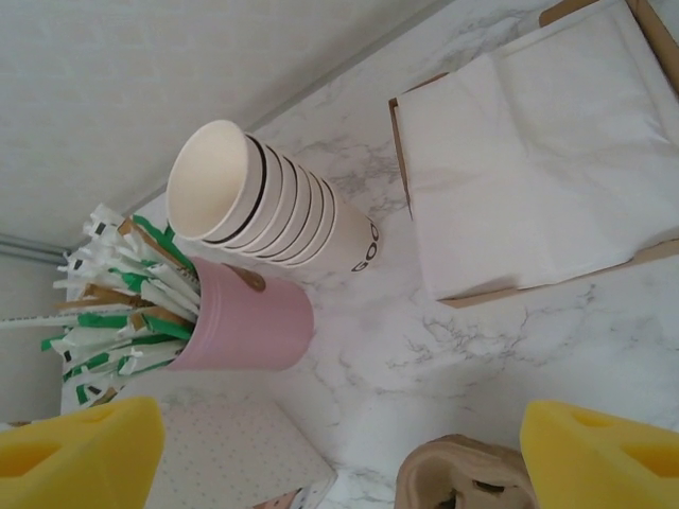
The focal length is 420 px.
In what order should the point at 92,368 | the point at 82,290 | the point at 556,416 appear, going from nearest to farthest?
the point at 556,416 → the point at 92,368 → the point at 82,290

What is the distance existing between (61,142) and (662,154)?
2.263 ft

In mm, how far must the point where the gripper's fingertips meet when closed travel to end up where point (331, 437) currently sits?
370

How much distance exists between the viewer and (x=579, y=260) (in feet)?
1.004

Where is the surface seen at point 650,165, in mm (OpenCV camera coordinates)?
(219, -65, 292)

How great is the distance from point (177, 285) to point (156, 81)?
0.330 m

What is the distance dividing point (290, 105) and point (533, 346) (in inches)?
16.85

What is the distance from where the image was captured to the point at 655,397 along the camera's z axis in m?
0.296

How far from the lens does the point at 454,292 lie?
33.7 centimetres

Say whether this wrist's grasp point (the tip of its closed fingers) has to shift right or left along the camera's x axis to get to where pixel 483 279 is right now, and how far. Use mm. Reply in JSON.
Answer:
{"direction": "right", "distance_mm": 114}

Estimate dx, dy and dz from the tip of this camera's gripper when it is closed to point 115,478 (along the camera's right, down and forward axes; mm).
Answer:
(-42, 5, -17)

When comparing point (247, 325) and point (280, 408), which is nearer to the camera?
point (247, 325)

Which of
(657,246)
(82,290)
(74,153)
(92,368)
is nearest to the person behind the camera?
(657,246)

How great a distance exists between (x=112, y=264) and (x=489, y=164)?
310 millimetres

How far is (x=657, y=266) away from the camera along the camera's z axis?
1.023 ft

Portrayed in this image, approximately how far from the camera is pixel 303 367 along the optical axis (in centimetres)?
46.9

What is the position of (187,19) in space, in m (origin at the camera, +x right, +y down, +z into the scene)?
(-0.166, -0.260, 0.452)

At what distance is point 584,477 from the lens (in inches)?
2.81

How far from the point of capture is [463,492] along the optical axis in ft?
1.048

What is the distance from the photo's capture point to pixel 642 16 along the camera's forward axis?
0.315m

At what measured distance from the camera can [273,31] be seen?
48.9cm

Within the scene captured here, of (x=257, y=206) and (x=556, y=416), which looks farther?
(x=257, y=206)

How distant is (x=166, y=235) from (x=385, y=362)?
236 millimetres

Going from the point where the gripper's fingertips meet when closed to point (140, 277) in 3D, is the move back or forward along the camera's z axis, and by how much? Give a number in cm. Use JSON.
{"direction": "forward", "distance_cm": 21.0}

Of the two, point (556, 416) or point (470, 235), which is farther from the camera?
point (470, 235)

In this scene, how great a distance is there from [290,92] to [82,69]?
0.249 meters

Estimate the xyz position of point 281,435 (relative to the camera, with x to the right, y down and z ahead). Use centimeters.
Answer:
(-5.9, 18.1, 42.5)
